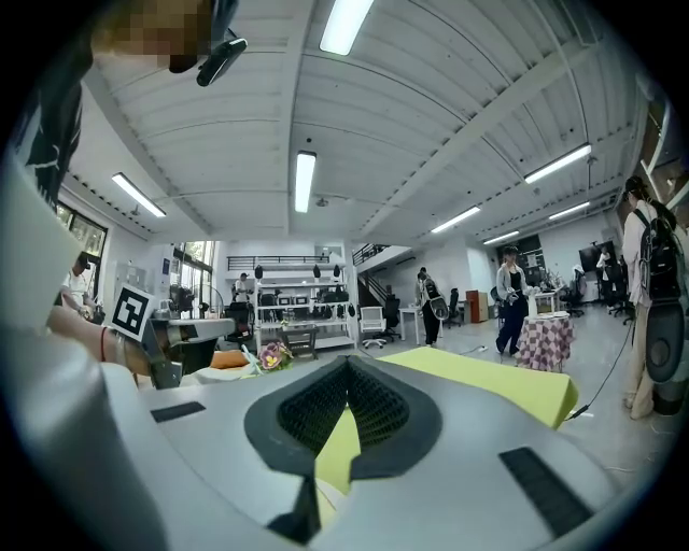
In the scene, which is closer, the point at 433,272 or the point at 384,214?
the point at 384,214

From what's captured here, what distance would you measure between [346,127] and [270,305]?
328.3 centimetres

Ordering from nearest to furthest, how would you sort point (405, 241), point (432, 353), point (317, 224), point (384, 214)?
point (432, 353) → point (384, 214) → point (317, 224) → point (405, 241)

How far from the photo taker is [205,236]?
3.102 meters

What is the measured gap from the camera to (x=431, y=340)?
9.879 ft

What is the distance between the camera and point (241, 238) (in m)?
3.510

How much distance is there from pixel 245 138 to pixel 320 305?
3.024 meters

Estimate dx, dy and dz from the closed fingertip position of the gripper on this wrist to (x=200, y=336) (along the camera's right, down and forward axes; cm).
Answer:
(-19.6, 2.9, 6.6)

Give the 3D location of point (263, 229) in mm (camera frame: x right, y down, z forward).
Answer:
(-2075, -1162, 3655)

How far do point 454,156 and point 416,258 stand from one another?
431.5 centimetres

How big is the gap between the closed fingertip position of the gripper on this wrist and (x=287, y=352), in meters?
0.354

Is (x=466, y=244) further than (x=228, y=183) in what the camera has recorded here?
Yes

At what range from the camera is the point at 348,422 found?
0.277 meters

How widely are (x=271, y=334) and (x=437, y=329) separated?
11.214ft

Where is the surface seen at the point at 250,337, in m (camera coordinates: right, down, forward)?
(-1.991, 1.241, 2.927)

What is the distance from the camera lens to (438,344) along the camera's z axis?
10.009 ft

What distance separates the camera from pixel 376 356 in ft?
9.449

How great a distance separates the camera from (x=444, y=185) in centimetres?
250.1

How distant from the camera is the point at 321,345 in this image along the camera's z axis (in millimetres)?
3426

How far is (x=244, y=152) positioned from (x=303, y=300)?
113.69 inches

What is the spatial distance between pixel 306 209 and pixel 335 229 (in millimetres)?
1777

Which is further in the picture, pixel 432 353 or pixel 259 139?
pixel 259 139

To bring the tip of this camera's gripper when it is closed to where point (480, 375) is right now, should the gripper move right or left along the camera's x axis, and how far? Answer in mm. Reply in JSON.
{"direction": "right", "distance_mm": 408}

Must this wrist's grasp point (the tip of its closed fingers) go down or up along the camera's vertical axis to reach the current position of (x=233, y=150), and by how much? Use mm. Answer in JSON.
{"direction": "up", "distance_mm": 1666}

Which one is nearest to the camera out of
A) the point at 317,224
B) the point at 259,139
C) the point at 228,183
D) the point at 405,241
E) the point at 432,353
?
the point at 432,353

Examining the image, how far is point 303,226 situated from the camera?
12.913 ft

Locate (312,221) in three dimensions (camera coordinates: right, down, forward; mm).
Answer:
(-830, -1332, 3713)
